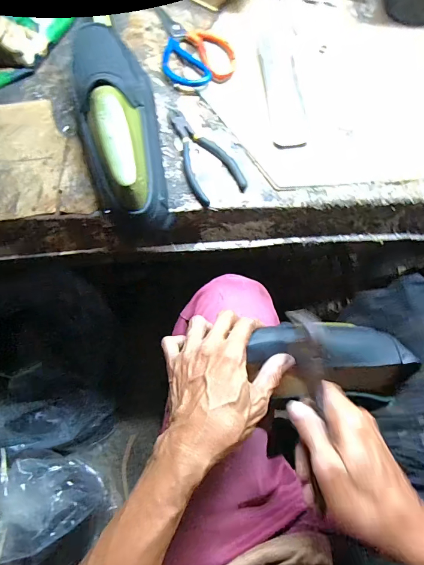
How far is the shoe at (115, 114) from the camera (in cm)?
41.9
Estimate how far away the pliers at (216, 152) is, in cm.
46.4
